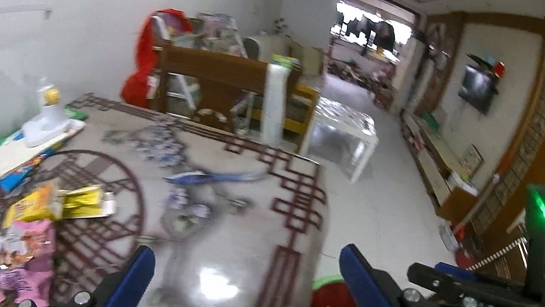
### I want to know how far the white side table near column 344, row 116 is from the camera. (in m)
About 1.788 m

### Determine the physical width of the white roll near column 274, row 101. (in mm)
About 61 mm

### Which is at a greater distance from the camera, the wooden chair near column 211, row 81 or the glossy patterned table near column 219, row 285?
The wooden chair

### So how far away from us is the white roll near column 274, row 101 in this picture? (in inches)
About 22.0 in

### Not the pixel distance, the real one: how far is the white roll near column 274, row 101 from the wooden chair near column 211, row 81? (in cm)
About 19.3 cm

